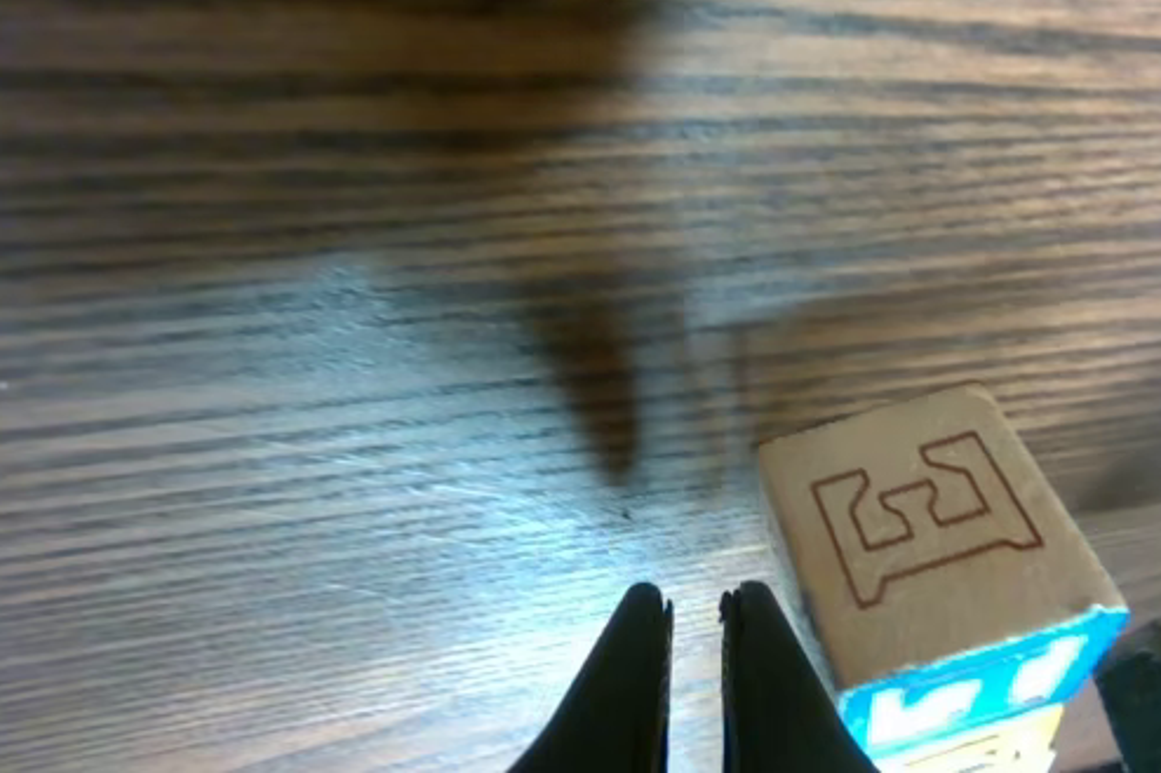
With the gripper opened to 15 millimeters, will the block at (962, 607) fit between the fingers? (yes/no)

no

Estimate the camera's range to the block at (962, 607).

approx. 3.1 inches

